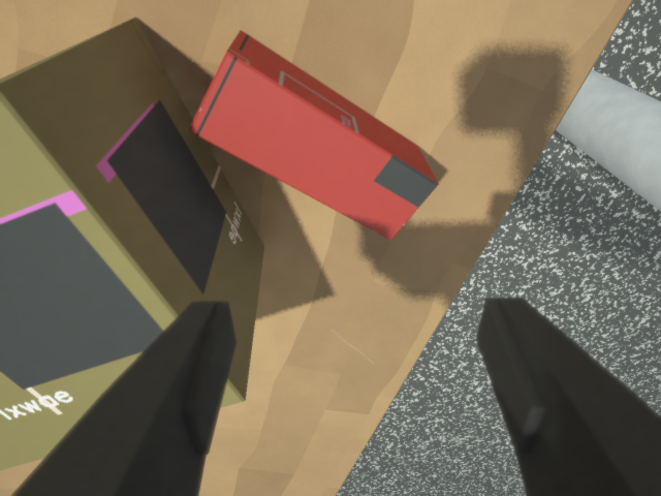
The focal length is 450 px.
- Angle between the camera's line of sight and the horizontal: 55°
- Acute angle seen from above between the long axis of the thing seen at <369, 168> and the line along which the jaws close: 35°
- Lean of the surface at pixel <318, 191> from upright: 90°
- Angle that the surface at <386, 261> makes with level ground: 0°
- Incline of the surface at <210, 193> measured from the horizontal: 90°
